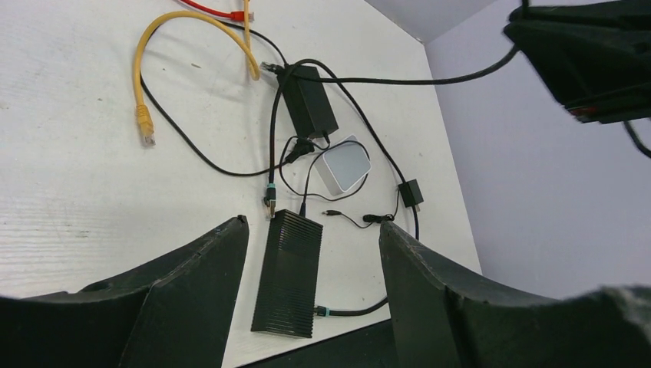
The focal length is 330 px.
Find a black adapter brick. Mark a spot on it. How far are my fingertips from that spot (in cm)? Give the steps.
Where the fingertips would meet: pixel (312, 226), depth ≈ 14.9 cm
Black adapter brick: pixel (304, 92), depth ≈ 47.5 cm
Forward = object depth − fingertip depth = 47.5 − 14.9 = 32.6 cm
Right of the fingertips ≈ -2.2 cm
Down from the fingertips ≈ -15.4 cm
Distance = √(forward² + right² + down²) = √(32.6² + (-2.2)² + (-15.4)²) = 36.1 cm
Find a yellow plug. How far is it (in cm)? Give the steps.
Pixel: (145, 124)
Edges: (140, 104), (151, 145)
Size in pixels = √((151 − 140)² + (145 − 104)²) = 42 px
Physical size ≈ 4.4 cm
Distance from the camera = focal length × physical size / size in pixels = 330 × 4.4 / 42 = 34.6 cm
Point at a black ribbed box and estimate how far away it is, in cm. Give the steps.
Pixel: (283, 316)
Edges: (281, 332), (296, 214)
Size in pixels = √((296 − 281)² + (332 − 214)²) = 119 px
Physical size ≈ 13.6 cm
Distance from the camera = focal length × physical size / size in pixels = 330 × 13.6 / 119 = 37.7 cm
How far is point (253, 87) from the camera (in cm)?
46.0
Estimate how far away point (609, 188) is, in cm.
68.6
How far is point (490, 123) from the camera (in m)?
0.86
